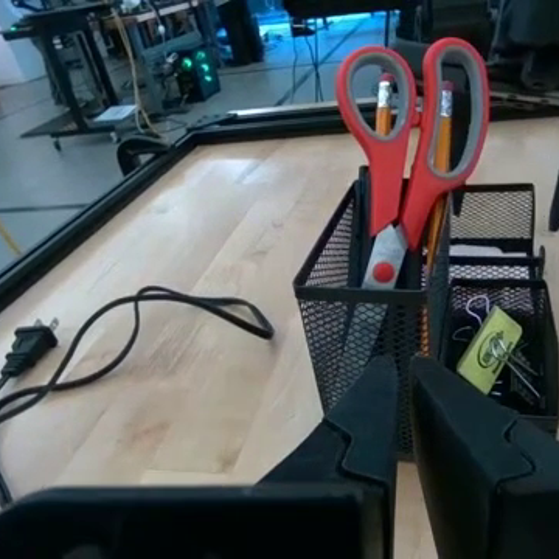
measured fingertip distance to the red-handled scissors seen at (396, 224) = 12.7 centimetres
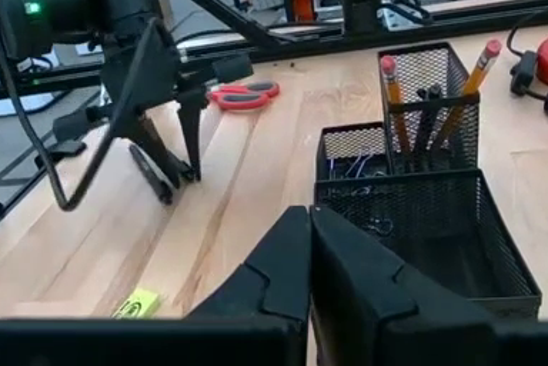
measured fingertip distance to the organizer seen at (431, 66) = 26.3 centimetres
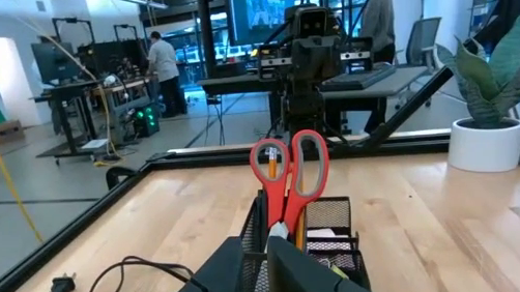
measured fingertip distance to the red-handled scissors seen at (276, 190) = 21.5 centimetres
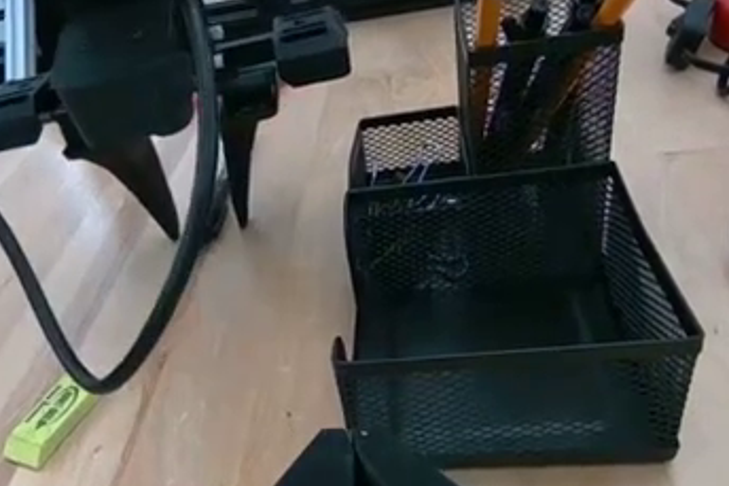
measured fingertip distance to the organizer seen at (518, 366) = 10.4 centimetres
